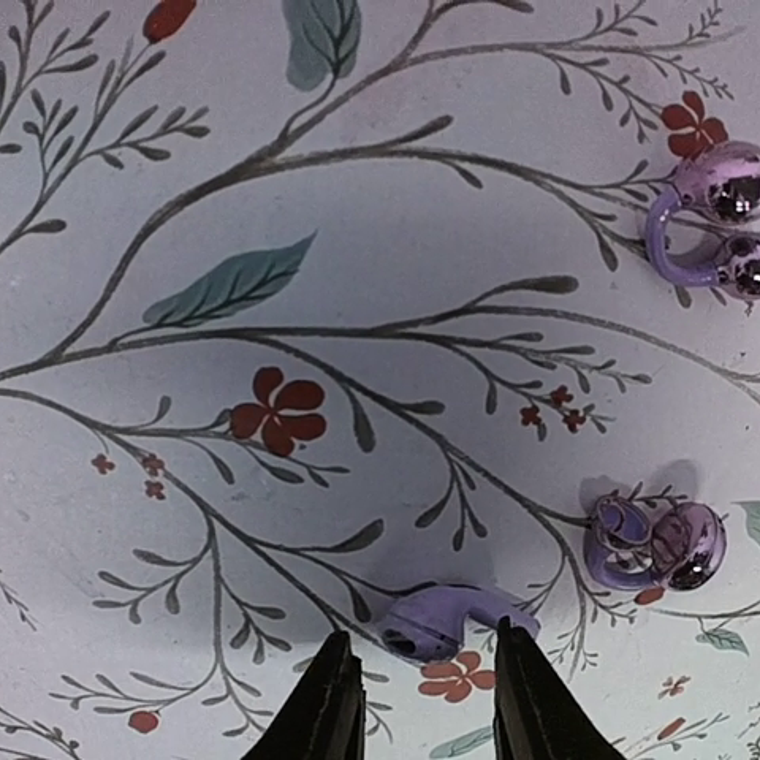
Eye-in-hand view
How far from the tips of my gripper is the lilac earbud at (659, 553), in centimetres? ~5.0 cm.
